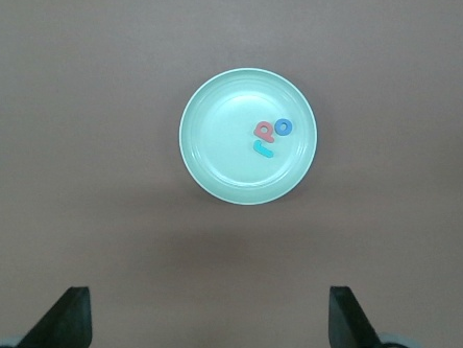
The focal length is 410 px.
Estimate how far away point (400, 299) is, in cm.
63.8
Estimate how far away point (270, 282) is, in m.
0.634
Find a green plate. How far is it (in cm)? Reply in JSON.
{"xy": [246, 161], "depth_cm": 60.6}
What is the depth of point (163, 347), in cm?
64.6
